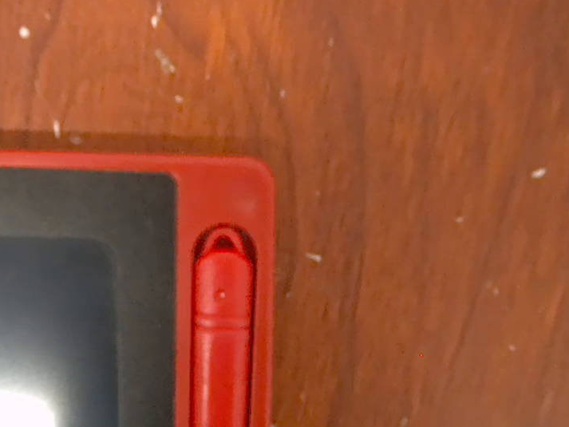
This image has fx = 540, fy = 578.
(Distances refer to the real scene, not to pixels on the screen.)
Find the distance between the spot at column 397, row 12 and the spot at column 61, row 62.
5.0 cm
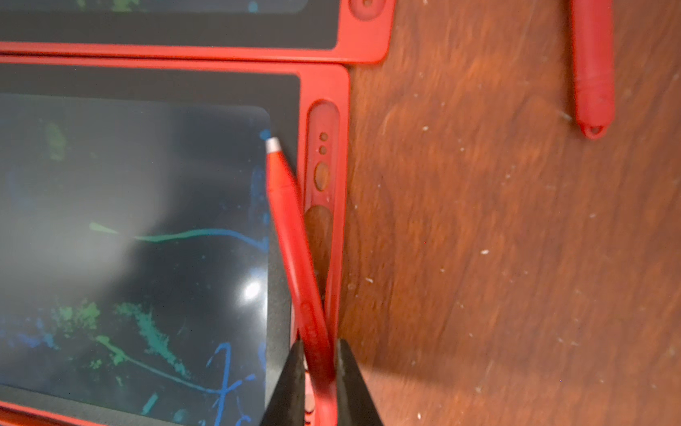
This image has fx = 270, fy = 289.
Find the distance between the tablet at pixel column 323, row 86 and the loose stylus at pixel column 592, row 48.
7.1 cm
